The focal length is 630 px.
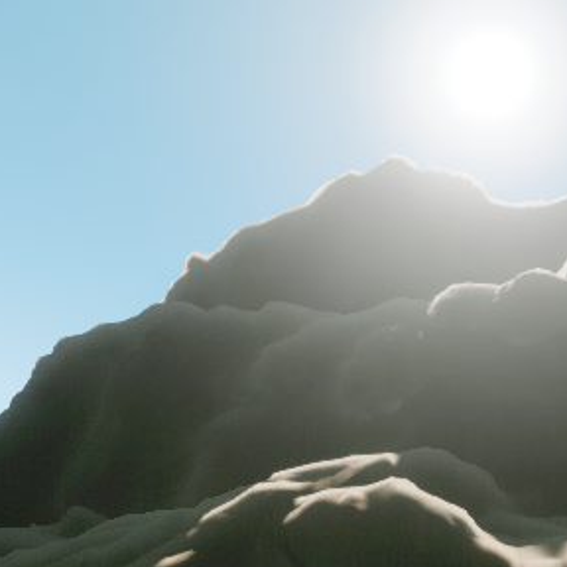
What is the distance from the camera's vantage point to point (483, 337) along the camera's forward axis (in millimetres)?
19183

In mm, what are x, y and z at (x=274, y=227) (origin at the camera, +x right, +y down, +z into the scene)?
(-787, -4502, 54607)

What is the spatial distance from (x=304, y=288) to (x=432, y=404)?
32029 mm

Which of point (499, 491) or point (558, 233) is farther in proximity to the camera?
point (558, 233)

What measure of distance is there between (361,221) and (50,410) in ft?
93.6

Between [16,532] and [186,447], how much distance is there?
8.10 metres

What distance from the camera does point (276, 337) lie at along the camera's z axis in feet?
105

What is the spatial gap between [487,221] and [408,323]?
31.8 m

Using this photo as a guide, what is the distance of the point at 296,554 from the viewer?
9869 mm

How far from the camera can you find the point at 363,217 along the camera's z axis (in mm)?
50575

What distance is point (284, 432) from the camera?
910 inches

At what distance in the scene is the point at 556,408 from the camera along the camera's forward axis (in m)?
15.7

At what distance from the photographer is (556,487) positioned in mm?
13531

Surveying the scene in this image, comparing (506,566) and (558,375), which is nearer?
(506,566)

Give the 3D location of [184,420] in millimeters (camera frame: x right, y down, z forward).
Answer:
(-4460, 6231, 27639)

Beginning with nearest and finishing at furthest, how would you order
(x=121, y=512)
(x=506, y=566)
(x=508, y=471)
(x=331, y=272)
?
(x=506, y=566) < (x=508, y=471) < (x=121, y=512) < (x=331, y=272)

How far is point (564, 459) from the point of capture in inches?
569

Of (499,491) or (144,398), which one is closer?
(499,491)

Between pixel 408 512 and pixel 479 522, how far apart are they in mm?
2760

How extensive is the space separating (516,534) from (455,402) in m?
6.29

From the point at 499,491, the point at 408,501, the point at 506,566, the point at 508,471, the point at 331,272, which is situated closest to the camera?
the point at 506,566

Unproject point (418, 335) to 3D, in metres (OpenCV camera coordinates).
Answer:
(4.19, 1.72, 19.61)

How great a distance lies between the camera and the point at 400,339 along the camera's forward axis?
19.8 metres
